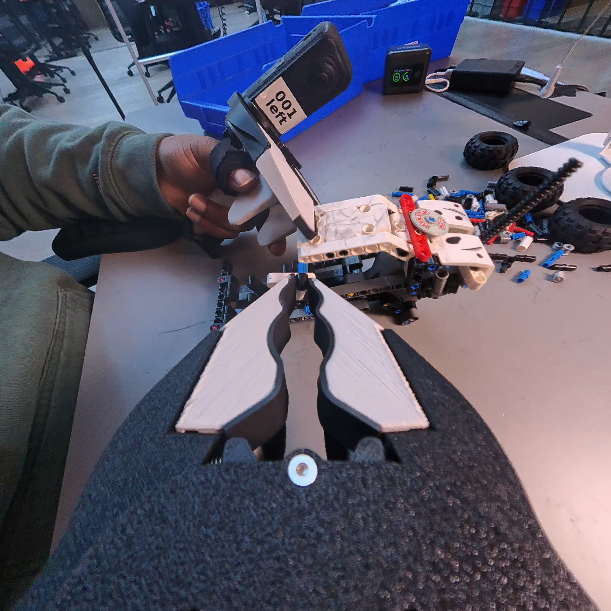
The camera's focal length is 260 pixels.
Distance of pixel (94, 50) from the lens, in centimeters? Around 404.0 cm
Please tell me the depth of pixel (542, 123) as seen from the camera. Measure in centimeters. Around 37.1 cm
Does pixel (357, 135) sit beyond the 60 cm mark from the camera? No
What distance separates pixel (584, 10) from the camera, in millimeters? Around 2885 mm
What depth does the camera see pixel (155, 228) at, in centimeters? Around 29.7 cm
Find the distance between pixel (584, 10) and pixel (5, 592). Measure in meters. Around 5.519 m
